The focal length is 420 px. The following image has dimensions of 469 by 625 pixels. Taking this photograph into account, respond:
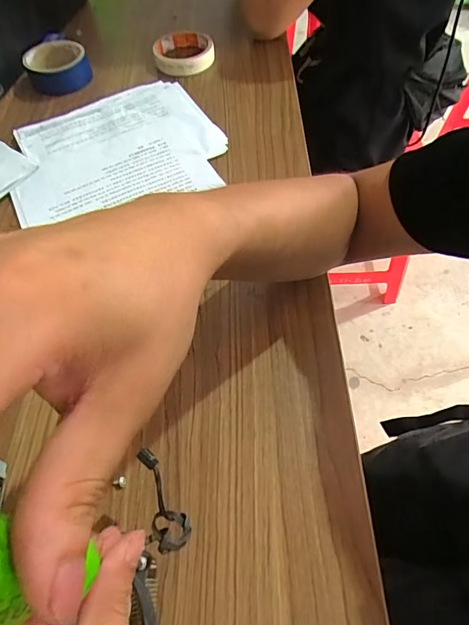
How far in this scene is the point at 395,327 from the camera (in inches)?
46.60

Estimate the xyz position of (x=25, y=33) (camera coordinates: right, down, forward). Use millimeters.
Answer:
(-300, -400, 606)

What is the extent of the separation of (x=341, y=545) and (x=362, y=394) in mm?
850

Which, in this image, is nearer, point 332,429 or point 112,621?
point 112,621

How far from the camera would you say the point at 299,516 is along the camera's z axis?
292 mm

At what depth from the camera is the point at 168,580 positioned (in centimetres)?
27.3

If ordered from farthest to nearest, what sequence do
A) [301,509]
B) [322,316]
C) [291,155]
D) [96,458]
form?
1. [291,155]
2. [322,316]
3. [301,509]
4. [96,458]

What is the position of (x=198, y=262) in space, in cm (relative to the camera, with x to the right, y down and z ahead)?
(-1.4, -1.9, 15.9)

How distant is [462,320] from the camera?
1185 millimetres

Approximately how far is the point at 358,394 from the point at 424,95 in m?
0.688

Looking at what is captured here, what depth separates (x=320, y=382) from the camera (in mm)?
346

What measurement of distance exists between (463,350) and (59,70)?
110.9cm

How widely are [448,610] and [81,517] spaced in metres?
0.380

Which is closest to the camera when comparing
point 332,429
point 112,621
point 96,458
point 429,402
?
point 96,458

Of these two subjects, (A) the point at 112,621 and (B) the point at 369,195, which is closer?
(A) the point at 112,621

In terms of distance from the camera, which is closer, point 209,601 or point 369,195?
point 209,601

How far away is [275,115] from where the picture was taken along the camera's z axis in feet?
1.772

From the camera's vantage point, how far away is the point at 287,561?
277 millimetres

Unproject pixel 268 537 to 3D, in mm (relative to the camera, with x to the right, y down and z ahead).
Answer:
(23, 153, 286)

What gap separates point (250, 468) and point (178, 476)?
0.177ft

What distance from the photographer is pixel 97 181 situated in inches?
18.76

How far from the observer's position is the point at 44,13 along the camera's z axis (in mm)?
611

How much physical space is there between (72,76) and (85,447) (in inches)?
24.69
